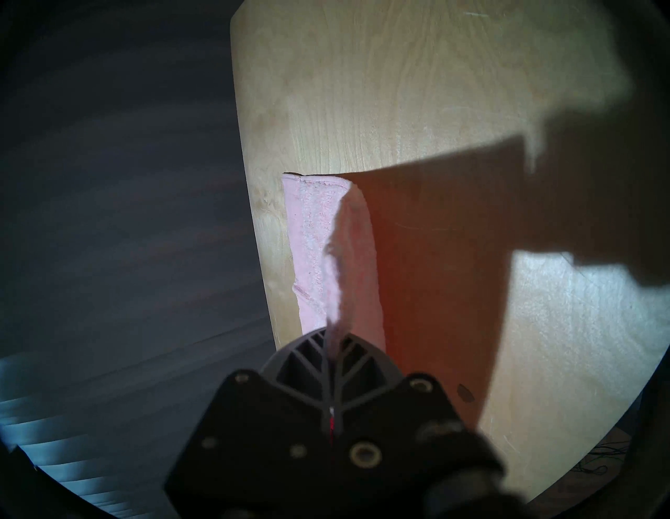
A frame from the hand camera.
If you measured from the camera, would the pink towel at x=311, y=246 or point x=112, y=91 be closer?
[A] point x=112, y=91
[B] the pink towel at x=311, y=246
B

Distance of the pink towel at x=311, y=246 relative to point x=458, y=228?
[A] 7.1 inches
[B] 14.4 inches
A

Distance between point x=501, y=82 and point x=406, y=254 please
[A] 2.6 inches
[B] 5.2 inches
B

